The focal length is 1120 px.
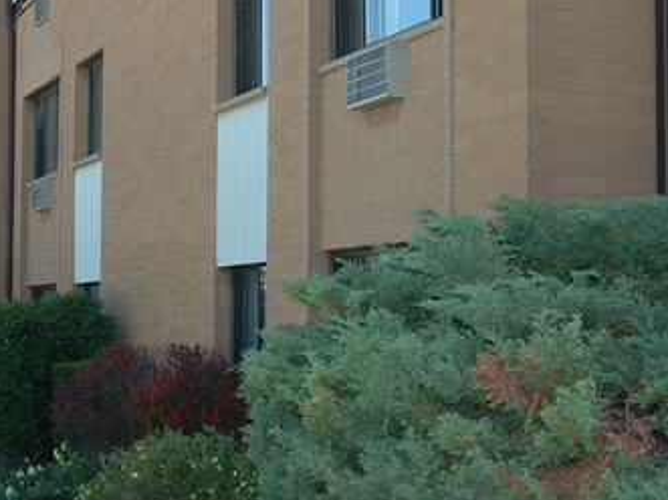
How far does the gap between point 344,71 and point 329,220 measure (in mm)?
1351

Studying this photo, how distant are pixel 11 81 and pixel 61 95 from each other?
10.4 feet

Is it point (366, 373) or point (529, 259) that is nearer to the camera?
point (366, 373)

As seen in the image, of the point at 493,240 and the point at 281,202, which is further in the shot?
the point at 281,202

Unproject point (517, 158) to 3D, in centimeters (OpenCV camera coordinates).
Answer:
(127, -64, 792)

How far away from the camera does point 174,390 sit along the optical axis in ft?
32.3

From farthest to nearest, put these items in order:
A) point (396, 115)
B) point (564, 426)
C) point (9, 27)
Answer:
point (9, 27) → point (396, 115) → point (564, 426)

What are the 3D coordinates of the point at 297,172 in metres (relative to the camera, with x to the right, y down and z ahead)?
(-0.34, -0.73, 10.57)

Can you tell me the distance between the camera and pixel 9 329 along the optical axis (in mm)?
13074

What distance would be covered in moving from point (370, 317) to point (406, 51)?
485 cm

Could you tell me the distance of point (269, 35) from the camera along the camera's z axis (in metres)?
11.3

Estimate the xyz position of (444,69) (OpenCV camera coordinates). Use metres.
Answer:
(0.85, -1.40, 8.77)

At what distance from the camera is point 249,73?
12.2 m

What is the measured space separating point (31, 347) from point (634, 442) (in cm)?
1056

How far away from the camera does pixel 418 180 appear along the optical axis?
902 cm

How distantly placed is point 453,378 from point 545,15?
4.72 metres

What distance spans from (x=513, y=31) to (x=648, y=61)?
3.65ft

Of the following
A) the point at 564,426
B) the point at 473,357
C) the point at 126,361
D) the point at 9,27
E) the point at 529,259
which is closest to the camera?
the point at 564,426

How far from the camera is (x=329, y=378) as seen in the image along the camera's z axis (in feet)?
15.7

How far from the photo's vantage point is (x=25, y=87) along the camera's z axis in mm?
19142

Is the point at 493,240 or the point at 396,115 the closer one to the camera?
the point at 493,240

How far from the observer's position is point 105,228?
1516 centimetres

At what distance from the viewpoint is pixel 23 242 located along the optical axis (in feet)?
62.8
